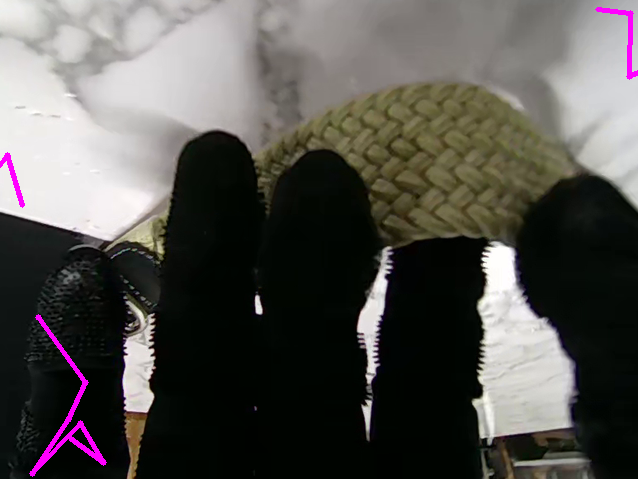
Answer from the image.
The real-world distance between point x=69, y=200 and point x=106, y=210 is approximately 13 millimetres.
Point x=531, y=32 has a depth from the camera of 112 millimetres.
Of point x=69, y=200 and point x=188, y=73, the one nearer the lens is point x=188, y=73.
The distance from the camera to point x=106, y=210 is 162 millimetres.
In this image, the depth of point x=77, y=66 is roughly 109 millimetres.
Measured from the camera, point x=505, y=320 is 296 millimetres away.
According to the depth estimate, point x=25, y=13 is 96 millimetres from the camera.
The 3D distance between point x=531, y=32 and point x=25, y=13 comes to 117 millimetres.
